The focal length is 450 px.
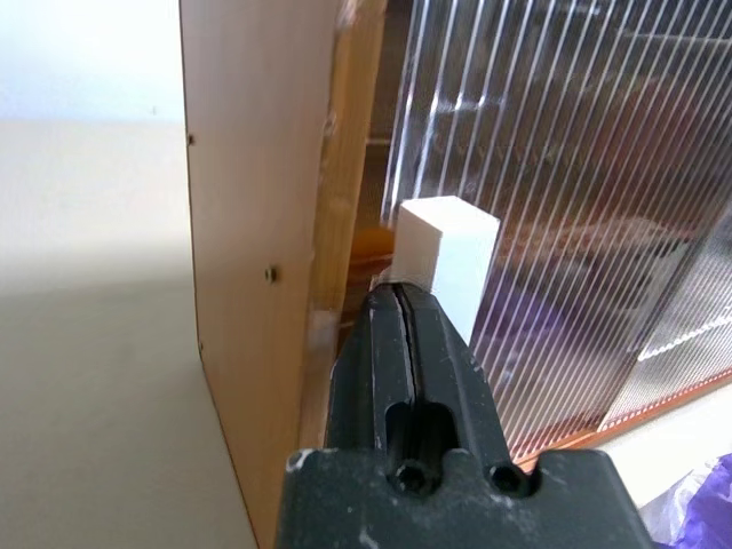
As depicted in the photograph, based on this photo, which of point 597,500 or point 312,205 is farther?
point 312,205

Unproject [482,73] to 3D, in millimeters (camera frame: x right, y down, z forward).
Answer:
(27, -47, 104)

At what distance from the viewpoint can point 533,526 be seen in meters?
0.05

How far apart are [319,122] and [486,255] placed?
4.8 centimetres

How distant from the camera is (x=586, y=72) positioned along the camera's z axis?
0.12 m

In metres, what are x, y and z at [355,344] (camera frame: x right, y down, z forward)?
(-0.002, 0.012, 0.079)

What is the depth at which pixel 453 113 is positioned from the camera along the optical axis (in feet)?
0.35

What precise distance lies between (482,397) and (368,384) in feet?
0.06

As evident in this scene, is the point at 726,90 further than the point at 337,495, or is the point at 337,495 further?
the point at 726,90

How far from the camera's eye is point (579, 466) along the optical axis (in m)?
0.06

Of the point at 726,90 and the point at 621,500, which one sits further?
the point at 726,90

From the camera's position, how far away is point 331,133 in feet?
0.27

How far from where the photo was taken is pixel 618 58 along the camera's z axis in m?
0.12

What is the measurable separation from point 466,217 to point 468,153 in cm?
2.1

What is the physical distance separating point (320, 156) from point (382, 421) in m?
0.05

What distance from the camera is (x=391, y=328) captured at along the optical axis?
8.1 cm

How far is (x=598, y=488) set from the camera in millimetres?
60

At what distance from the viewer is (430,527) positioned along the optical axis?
0.177 ft

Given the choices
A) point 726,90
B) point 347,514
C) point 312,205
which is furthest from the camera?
point 726,90

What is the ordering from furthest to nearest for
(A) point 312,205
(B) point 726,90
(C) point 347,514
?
1. (B) point 726,90
2. (A) point 312,205
3. (C) point 347,514

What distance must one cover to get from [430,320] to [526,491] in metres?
0.03

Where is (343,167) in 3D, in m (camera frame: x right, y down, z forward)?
(-0.005, -0.021, 0.087)

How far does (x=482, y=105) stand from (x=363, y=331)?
66 mm
